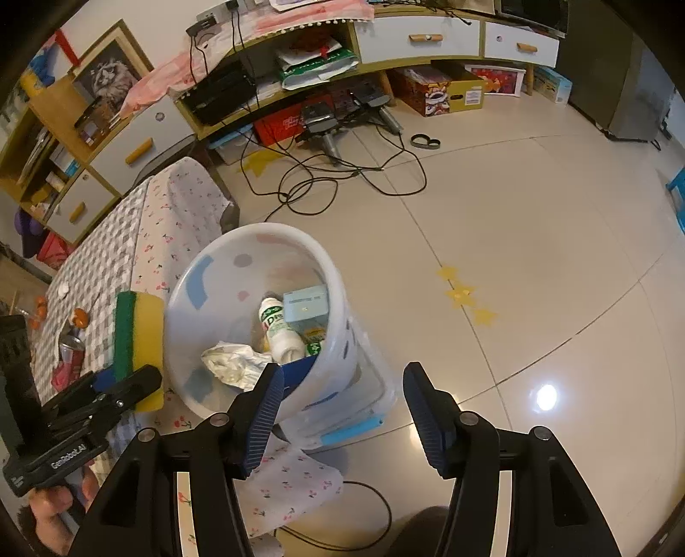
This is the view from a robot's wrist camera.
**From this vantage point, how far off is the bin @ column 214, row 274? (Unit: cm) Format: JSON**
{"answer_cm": 26.5}

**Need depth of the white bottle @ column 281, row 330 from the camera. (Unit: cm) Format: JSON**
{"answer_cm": 28.1}

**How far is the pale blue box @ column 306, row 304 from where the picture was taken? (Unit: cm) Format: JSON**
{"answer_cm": 26.4}

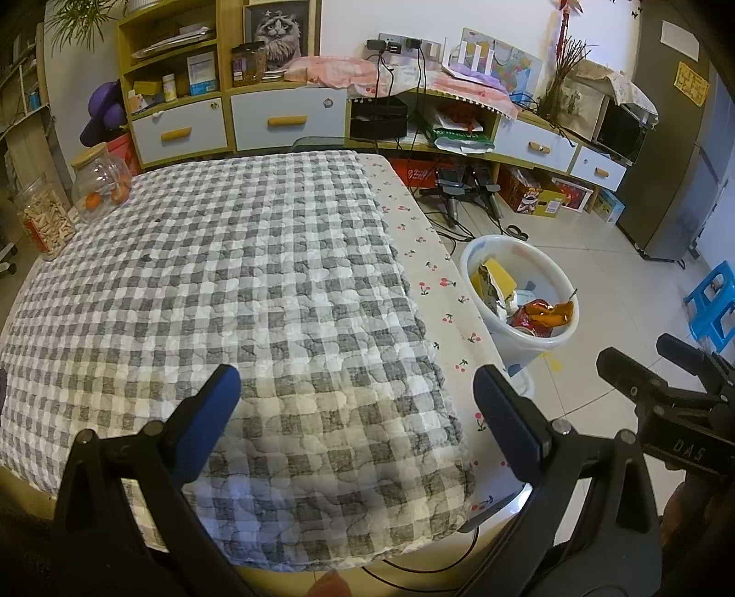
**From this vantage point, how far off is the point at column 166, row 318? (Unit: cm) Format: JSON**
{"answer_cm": 24.3}

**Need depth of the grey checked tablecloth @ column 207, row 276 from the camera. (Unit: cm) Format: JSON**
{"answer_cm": 28.5}

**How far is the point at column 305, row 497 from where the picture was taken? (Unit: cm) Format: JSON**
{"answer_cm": 15.2}

